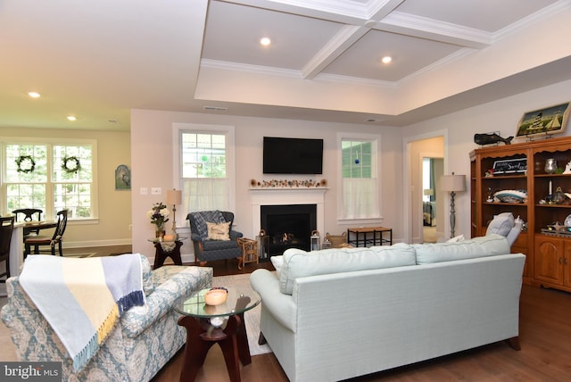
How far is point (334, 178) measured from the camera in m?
6.14

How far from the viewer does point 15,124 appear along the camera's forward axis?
6.36m

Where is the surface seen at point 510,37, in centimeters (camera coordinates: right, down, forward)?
(265, -180, 361)

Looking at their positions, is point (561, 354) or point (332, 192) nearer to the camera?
point (561, 354)

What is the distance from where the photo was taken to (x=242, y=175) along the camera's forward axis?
18.3 feet

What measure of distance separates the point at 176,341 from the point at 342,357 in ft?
4.12

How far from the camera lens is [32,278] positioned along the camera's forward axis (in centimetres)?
162

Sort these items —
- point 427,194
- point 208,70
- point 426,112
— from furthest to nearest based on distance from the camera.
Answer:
point 427,194
point 426,112
point 208,70

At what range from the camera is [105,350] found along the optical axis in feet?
5.85

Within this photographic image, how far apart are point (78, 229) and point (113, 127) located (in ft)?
8.06

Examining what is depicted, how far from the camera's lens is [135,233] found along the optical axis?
199 inches

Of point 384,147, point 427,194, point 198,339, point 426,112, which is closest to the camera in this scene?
point 198,339

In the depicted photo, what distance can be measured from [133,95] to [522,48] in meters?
4.93

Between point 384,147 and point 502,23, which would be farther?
point 384,147

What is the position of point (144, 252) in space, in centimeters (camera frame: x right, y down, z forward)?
(-235, 102, 512)

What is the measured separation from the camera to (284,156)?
571 centimetres

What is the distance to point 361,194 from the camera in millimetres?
6367

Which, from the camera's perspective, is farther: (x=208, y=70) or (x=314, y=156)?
(x=314, y=156)

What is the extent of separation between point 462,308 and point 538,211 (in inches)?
106

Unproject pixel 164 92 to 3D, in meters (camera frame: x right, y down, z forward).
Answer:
(-1.67, -1.36, 4.23)

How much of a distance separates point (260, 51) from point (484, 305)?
12.3ft

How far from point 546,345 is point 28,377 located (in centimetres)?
366

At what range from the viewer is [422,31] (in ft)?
11.1
